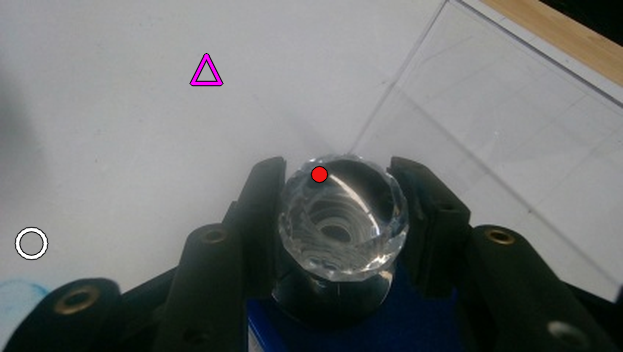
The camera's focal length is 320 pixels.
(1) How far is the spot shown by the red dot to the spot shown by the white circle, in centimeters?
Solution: Just about 14.8 centimetres.
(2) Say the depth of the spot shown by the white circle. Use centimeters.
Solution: The camera is 14.8 centimetres from the spot shown by the white circle.
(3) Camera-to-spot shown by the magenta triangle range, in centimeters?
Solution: Depth: 21.6 centimetres.
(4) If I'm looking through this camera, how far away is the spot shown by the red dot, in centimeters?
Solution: Roughly 8.9 centimetres from the viewpoint.
